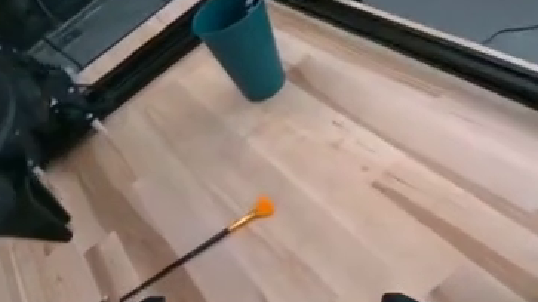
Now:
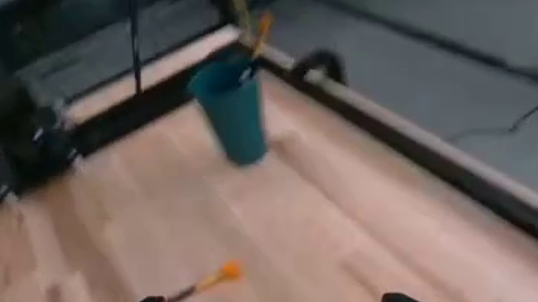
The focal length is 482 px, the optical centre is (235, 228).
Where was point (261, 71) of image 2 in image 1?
[265, 0]
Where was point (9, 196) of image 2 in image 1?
[36, 170]
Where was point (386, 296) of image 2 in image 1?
on the gripper
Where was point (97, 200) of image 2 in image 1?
[120, 159]
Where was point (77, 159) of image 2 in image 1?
[95, 122]
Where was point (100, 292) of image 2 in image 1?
[136, 248]
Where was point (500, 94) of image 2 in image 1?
out of view
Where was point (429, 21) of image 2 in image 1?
out of view
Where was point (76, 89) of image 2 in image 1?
[89, 55]
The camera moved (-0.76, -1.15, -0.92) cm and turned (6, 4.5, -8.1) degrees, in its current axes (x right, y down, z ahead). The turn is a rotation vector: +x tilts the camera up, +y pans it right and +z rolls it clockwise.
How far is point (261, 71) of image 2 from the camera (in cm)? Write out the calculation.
Match in image 1: (265, 0)
Lens distortion: small
Corrected for the turn = (265, 0) rotated by (-6, -4.5, 8.1) degrees = (254, 63)
Parallax in y = 63 - 71 = -8 px, too small to triangulate
Depth by eye ≈ 74.1 cm
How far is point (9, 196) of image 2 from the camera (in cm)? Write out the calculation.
Match in image 1: (36, 170)
Lens distortion: small
Corrected for the turn = (36, 170) rotated by (-6, -4.5, 8.1) degrees = (0, 189)
Parallax in x = 0 - 9 = -9 px, too small to triangulate
Depth by eye ≈ 66.8 cm
